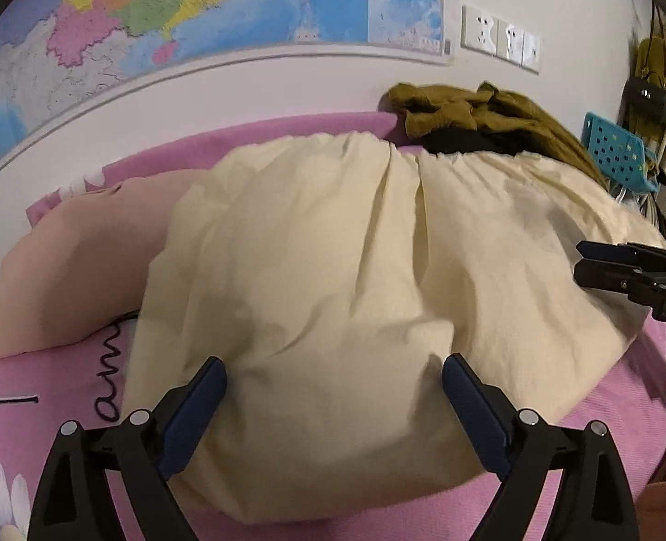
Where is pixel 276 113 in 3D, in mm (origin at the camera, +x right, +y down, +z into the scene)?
(-79, -223, 351)

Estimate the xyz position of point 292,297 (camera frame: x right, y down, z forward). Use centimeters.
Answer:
(-1.8, 1.2, 12.4)

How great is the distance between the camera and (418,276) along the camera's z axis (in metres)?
0.15

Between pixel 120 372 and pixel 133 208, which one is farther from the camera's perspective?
pixel 133 208

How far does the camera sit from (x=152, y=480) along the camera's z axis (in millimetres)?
40

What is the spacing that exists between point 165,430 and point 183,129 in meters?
0.39

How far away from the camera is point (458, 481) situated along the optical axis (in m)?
0.08

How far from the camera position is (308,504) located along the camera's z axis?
0.08m

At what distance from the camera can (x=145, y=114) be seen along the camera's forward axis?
278mm

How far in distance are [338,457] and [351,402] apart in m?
0.02

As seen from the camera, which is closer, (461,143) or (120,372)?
(120,372)

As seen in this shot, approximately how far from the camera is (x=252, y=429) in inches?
3.71

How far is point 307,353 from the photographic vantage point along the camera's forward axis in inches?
4.34

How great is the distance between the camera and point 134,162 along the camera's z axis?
30.3 centimetres

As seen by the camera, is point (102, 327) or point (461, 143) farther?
point (461, 143)

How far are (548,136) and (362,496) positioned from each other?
0.50 meters

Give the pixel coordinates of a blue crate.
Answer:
[619, 146]

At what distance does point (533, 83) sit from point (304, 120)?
526 millimetres

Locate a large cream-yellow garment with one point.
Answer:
[355,295]

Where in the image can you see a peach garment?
(73, 267)
